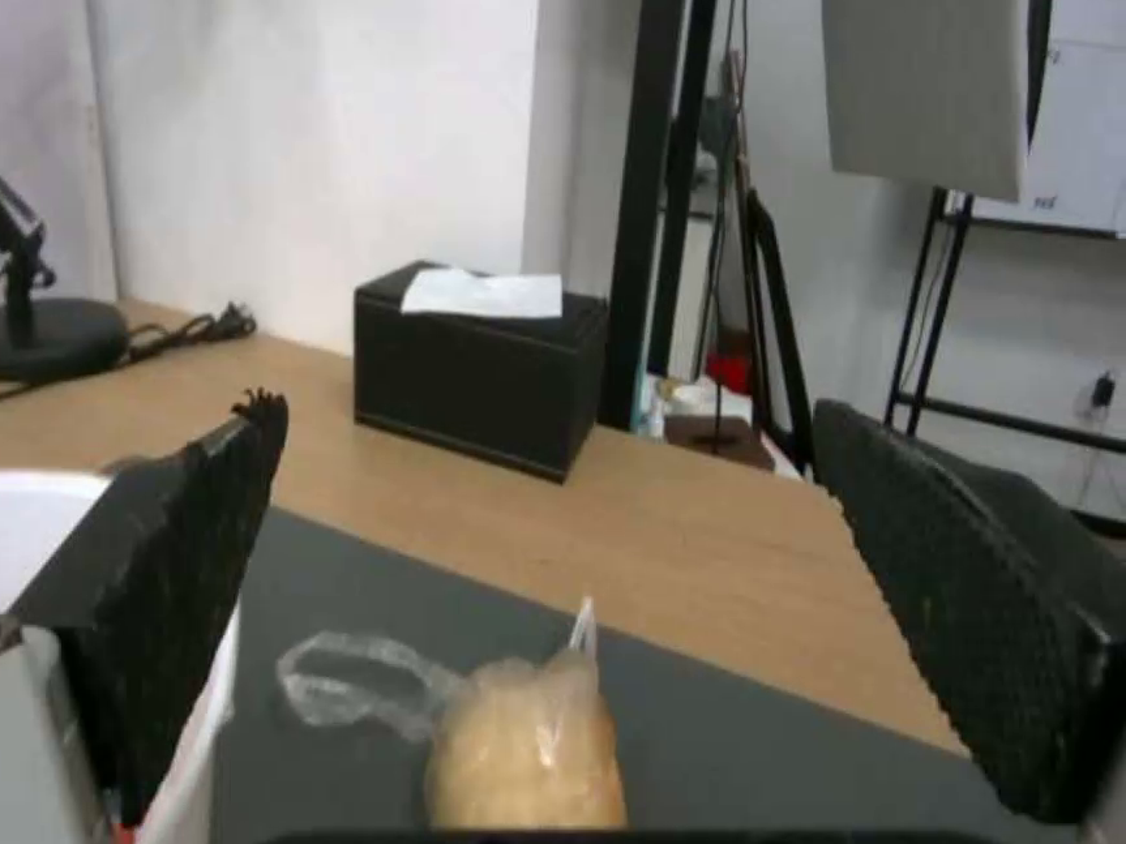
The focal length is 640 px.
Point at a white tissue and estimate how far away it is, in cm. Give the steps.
Location: (436, 290)
Opposite edges: (405, 289), (561, 297)
Size in pixels = √((561 - 405)² + (297 - 289)²) = 156 px
True size ≈ 12.9 cm
Depth = focal length × true size / size in pixels = 640 × 12.9 / 156 = 52.9 cm
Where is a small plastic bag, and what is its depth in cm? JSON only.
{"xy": [523, 757], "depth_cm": 23.1}
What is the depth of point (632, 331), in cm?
73.1
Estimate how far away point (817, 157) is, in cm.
250.4
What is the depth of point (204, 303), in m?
0.768
